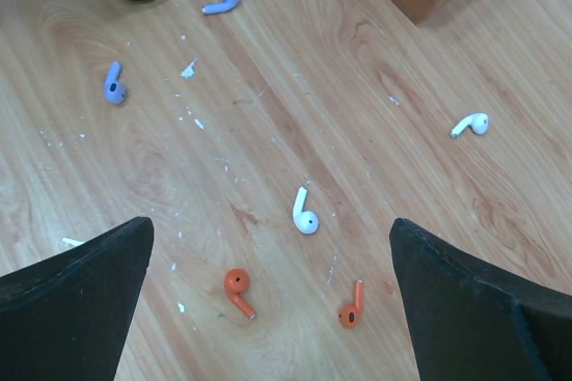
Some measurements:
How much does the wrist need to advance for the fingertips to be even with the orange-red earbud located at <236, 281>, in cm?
About 3.4 cm along the axis.
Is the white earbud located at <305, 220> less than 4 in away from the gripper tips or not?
No.
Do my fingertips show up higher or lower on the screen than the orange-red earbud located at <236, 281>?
In the frame, the fingertips appear higher than the orange-red earbud located at <236, 281>.
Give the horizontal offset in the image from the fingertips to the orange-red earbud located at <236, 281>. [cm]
2.6 cm to the left, approximately.
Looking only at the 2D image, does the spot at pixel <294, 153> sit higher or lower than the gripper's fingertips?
In the 2D image, the spot at pixel <294, 153> appears higher than the gripper's fingertips.
